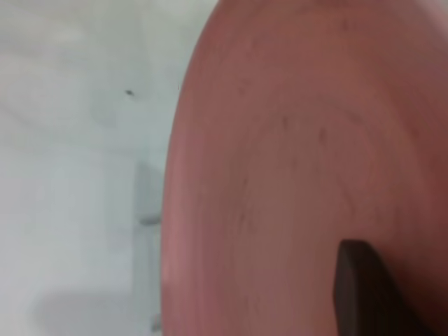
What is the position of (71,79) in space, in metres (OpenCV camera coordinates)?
(-0.132, -0.082, 0.380)

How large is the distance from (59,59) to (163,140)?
0.375ft

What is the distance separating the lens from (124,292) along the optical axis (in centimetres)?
35.3

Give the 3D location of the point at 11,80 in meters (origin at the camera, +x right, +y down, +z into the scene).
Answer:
(-0.175, -0.077, 0.360)

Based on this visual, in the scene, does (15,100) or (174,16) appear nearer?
(15,100)

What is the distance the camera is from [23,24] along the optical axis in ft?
1.232

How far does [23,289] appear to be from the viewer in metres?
0.325

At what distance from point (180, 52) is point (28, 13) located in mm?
140

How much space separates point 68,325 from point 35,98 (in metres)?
0.187

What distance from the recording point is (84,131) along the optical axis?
373 mm

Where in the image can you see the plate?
(294,174)

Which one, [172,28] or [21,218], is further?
[172,28]

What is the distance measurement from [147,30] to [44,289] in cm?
25.5

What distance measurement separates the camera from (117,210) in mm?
367

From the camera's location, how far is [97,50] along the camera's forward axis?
1.300ft

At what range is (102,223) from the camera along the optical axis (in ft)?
1.178

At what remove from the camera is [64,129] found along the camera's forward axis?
36.7 centimetres

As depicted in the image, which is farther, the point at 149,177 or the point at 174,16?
the point at 174,16
